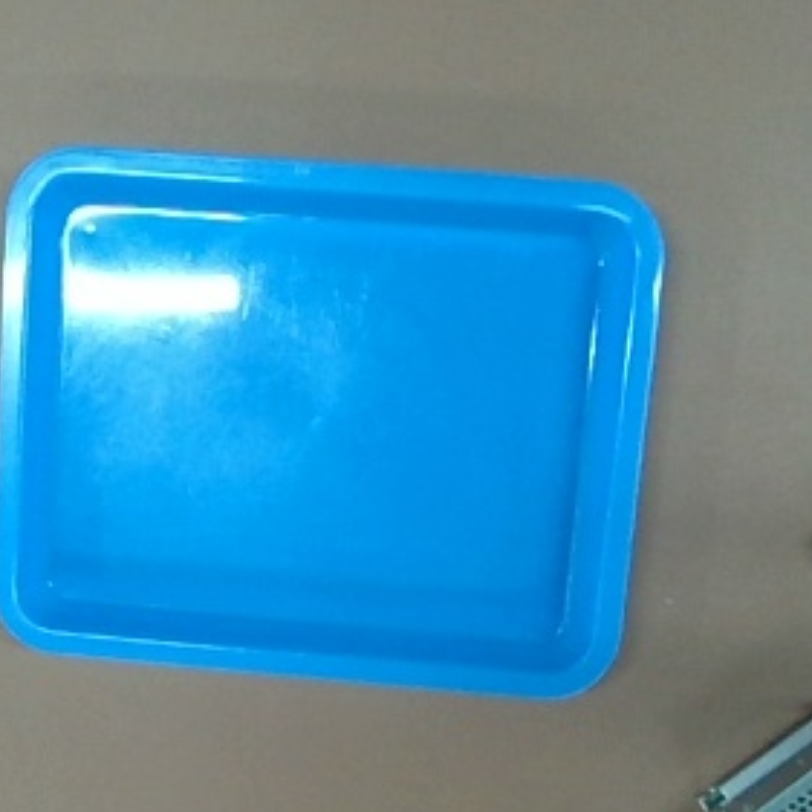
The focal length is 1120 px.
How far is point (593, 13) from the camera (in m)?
0.568
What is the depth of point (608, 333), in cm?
57.7
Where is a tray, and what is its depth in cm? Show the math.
Location: (325, 406)
Edges: (2, 400), (642, 444)
Span in pixels = sqrt((642 - 2)^2 + (444 - 400)^2) = 642 px
True span ≈ 33.1 cm
Depth = focal length * true span / span in pixels = 1120 * 33.1 / 642 = 57.7 cm
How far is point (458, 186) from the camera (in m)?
0.558
